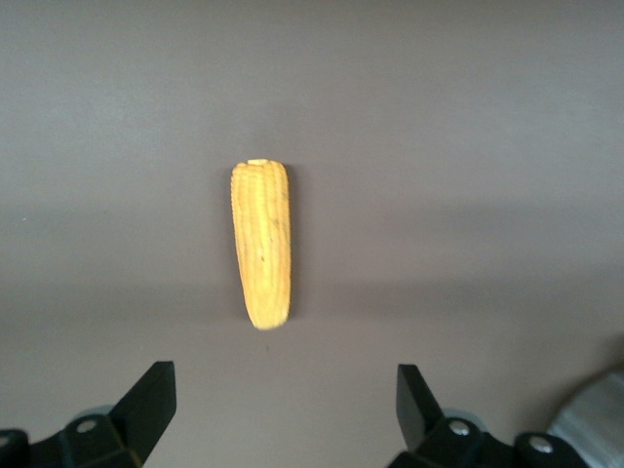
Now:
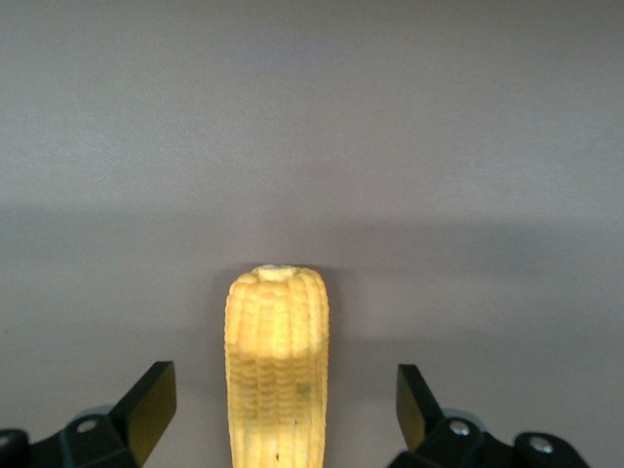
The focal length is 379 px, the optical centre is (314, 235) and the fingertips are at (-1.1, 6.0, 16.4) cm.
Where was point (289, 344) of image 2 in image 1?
[265, 196]
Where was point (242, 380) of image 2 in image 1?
[241, 218]
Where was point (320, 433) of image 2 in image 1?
[286, 250]
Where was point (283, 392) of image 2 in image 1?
[263, 222]
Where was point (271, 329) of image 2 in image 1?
[255, 187]
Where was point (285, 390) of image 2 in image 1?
[264, 221]
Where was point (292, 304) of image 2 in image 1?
[265, 175]
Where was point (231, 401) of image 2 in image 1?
[237, 232]
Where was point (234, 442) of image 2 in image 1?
[239, 256]
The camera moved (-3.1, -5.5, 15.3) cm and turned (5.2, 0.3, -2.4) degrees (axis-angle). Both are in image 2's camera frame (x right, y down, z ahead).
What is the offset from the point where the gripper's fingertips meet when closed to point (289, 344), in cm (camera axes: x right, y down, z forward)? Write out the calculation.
Same point in image 1: (265, 196)
Lens distortion: small
Without the rotation = (265, 196) rotated by (-5.2, -0.3, 2.4) degrees = (264, 228)
Parallax in y = 228 - 344 = -116 px
Pixels from centre = 228 - 235 = -7 px
Depth = (focal length * move down - pixels from centre * move ahead) / parallax = (379 * (-5.5) - (-7) * 15.3) / (-116) = (-2084.5 - (-107.1)) / (-116) = -1977.4 / (-116) = 17.0 cm
Right of the camera = (x - centre x) * depth / focal length = (289 - 314) * 17.0 / 379 = -1.1 cm
Down from the camera = (y - centre y) * depth / focal length = (344 - 235) * 17.0 / 379 = 4.9 cm
From the fingertips = (right, down, depth) - fingertips = (-1.1, 4.9, 17.0) - (-1.1, 6.0, 16.4) = (0.0, -1.1, 0.6) cm
Is that point where the fingertips would close? maybe
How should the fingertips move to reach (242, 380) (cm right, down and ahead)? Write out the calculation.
Same point in image 1: (241, 218)
Lens distortion: small
Without the rotation = (241, 218) rotated by (-5.2, -0.3, 2.4) degrees = (239, 249)
Parallax in y = 249 - 380 = -131 px
Pixels from centre = 249 - 235 = 14 px
Depth = (focal length * move down - pixels from centre * move ahead) / parallax = (379 * (-5.5) - 14 * 15.3) / (-131) = (-2084.5 - 214.2) / (-131) = -2298.7 / (-131) = 17.5 cm
Right of the camera = (x - centre x) * depth / focal length = (242 - 314) * 17.5 / 379 = -3.3 cm
Down from the camera = (y - centre y) * depth / focal length = (380 - 235) * 17.5 / 379 = 6.7 cm
From the fingertips = (right, down, depth) - fingertips = (-3.3, 6.7, 17.5) - (-1.1, 6.0, 16.4) = (-2.2, 0.7, 1.1) cm
Is that point where the fingertips would close? maybe
